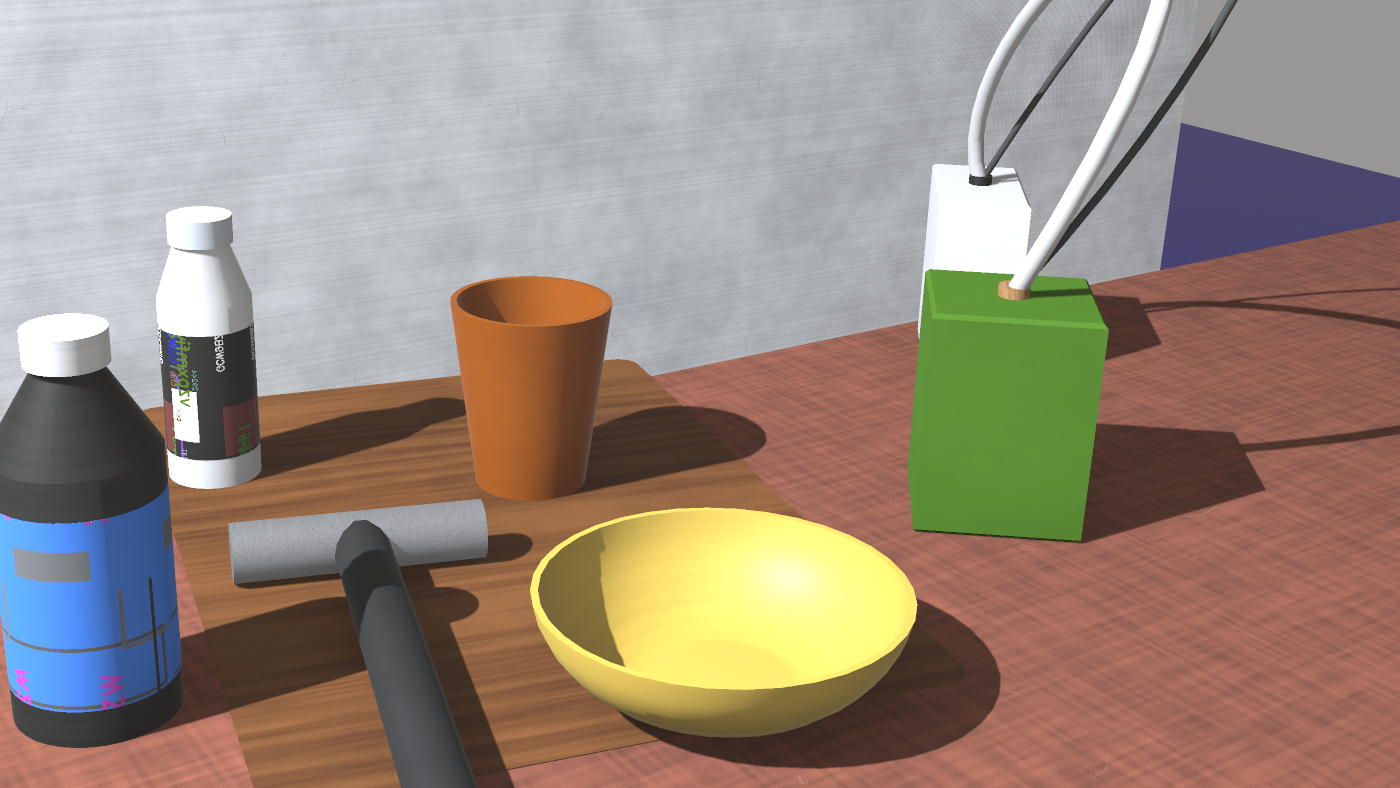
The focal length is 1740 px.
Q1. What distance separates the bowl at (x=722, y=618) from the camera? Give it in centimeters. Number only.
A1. 72.9

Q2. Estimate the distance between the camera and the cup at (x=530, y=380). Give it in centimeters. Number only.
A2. 81.5

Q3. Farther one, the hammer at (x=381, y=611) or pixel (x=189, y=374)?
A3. pixel (x=189, y=374)

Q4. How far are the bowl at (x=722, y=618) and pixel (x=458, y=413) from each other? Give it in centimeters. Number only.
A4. 27.4

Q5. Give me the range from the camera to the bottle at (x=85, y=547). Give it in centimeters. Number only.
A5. 60.6

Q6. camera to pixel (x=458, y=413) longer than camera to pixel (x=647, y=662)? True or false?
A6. true

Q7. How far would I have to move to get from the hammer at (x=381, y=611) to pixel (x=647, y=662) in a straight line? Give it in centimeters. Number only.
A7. 10.8

